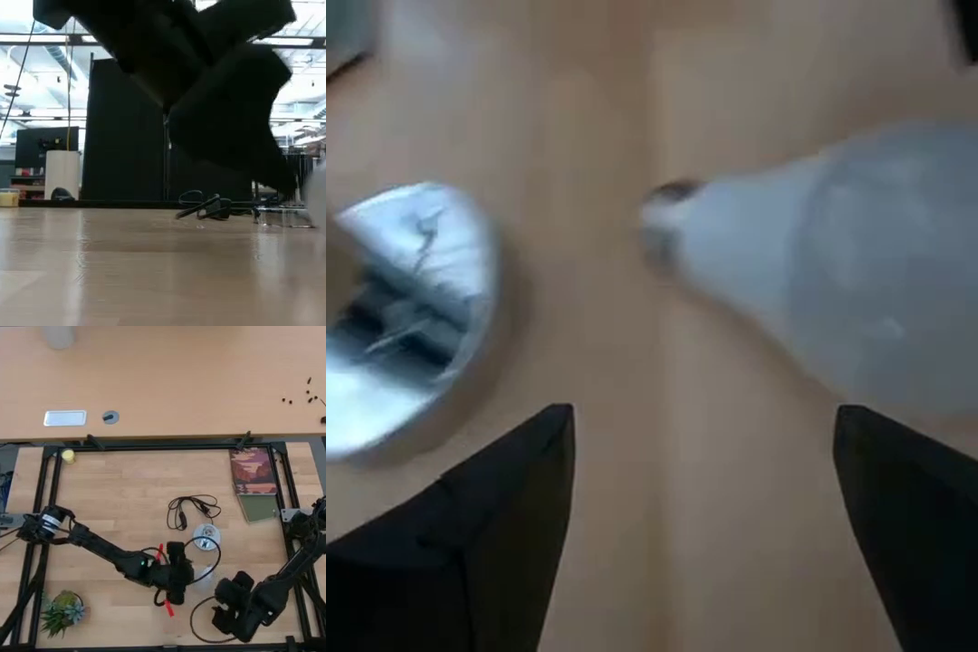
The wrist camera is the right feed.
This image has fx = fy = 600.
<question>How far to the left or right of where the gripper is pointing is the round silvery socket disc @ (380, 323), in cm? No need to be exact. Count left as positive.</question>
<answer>+9</answer>
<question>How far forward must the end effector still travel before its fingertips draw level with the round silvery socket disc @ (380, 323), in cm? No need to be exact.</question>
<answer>7</answer>
